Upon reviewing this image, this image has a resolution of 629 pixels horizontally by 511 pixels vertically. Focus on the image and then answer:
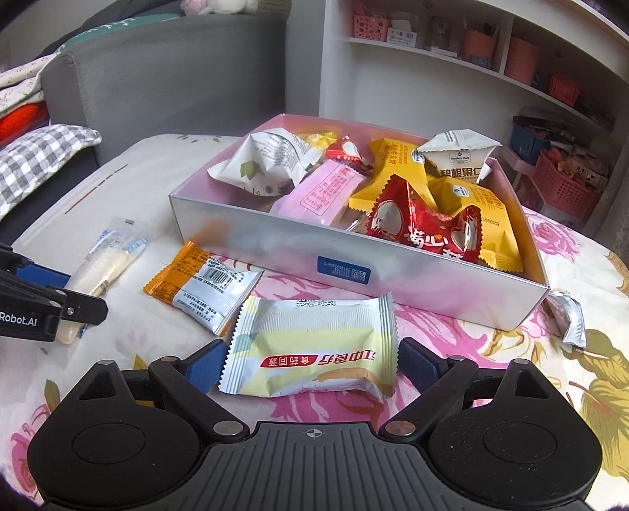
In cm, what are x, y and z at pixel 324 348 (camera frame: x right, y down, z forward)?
(0.4, 3.7, 13.9)

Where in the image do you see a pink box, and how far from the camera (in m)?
(274,251), 0.180 m

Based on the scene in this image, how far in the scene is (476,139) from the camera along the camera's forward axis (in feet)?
0.71

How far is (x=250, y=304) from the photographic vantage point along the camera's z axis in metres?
0.16

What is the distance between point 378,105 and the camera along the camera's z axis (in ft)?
3.24

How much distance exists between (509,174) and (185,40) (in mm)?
1174

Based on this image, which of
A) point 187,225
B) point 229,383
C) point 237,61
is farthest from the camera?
point 237,61

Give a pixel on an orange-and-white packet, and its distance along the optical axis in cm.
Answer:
[200, 283], 17.7 cm

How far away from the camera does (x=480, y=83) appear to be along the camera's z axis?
775 mm

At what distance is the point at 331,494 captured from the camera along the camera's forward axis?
0.127 ft

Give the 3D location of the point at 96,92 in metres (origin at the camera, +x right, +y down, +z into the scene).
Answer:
(-0.368, -0.302, 0.320)

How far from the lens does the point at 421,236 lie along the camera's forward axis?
149 millimetres

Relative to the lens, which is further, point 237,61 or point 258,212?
point 237,61

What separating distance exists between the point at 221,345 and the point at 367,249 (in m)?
0.09

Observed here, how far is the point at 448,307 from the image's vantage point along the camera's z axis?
166 mm

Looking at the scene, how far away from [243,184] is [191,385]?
0.610 feet

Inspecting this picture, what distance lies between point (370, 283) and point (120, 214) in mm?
242

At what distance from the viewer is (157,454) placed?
0.04 metres

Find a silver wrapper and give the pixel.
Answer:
(569, 318)

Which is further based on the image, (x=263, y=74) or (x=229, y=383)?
(x=263, y=74)

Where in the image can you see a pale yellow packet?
(314, 346)
